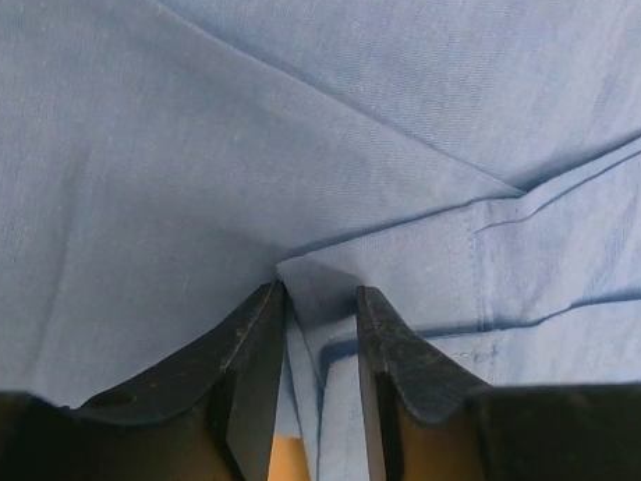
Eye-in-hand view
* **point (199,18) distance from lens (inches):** 4.8
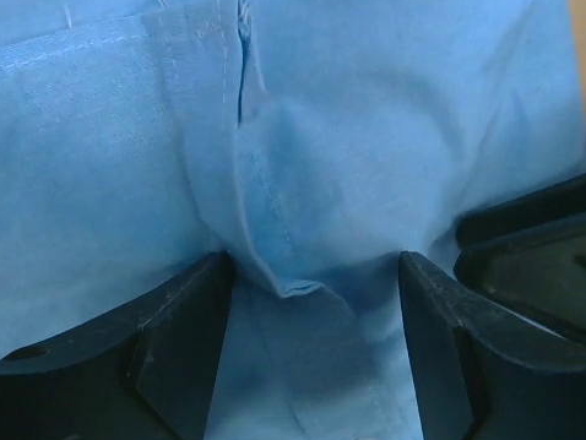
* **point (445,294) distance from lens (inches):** 4.0
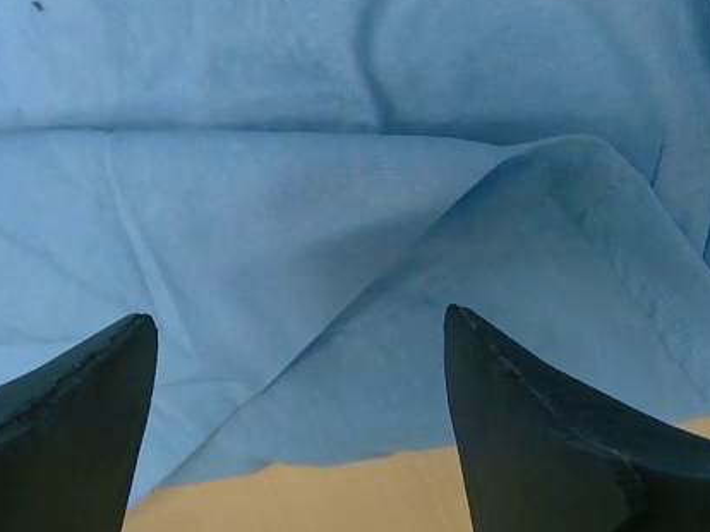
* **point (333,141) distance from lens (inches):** 7.2
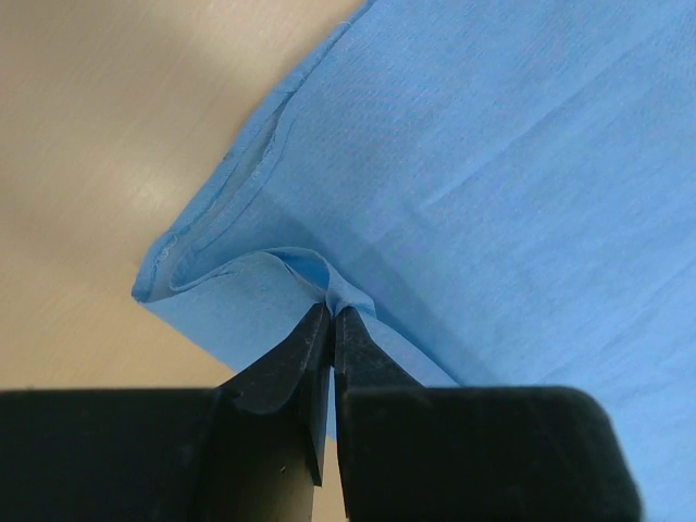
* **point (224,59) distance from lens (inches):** 6.1
